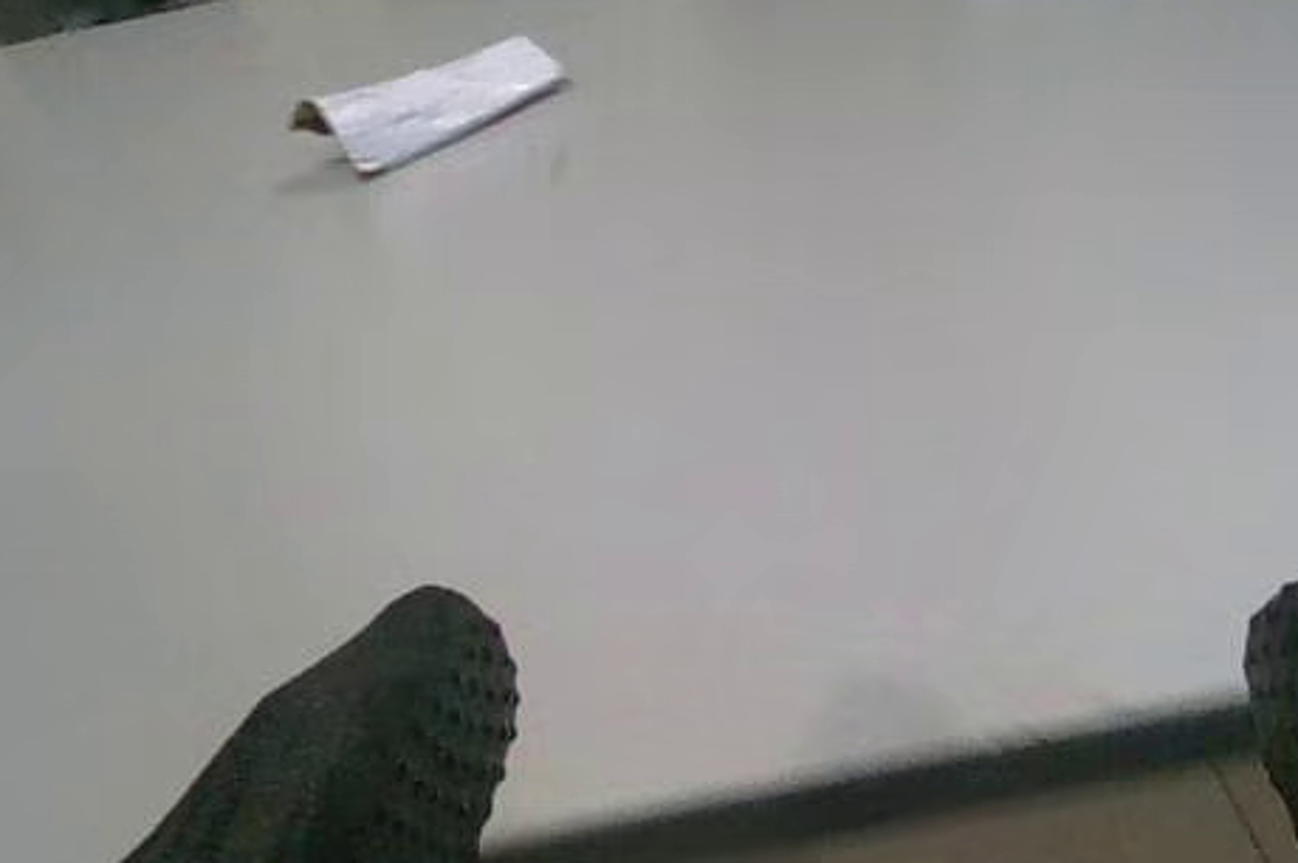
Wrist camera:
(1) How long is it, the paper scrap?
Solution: A ruler laid along the paper scrap would read about 93 mm.
